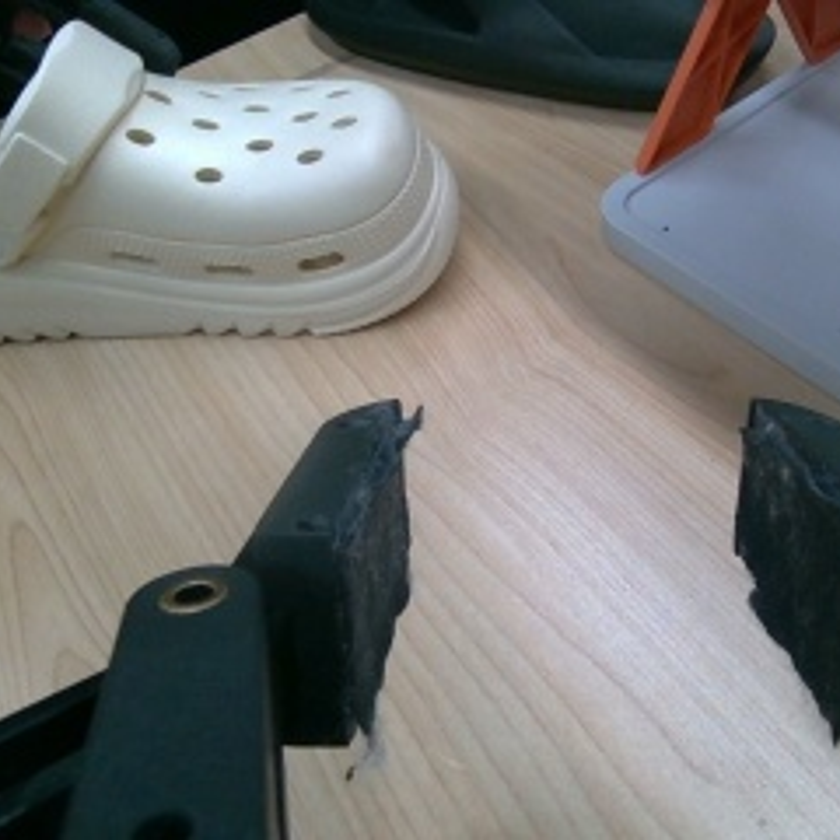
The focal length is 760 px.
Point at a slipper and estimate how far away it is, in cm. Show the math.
Location: (176, 204)
Endpoints: (134, 56), (141, 332)
Span in pixels = sqrt((141 - 134)^2 + (332 - 56)^2) = 276 px
Physical span ≈ 10.3 cm
Depth = focal length * physical span / span in pixels = 760 * 10.3 / 276 = 28.4 cm
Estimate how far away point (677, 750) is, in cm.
19.4
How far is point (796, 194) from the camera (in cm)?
29.8
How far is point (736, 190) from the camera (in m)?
0.304
